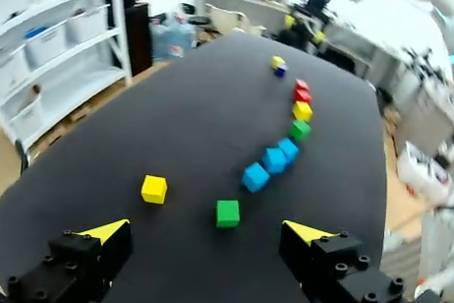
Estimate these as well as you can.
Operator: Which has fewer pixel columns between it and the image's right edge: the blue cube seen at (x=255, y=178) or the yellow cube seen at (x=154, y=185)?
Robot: the blue cube
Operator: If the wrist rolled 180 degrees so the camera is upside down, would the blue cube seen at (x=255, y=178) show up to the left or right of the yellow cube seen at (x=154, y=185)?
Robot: left
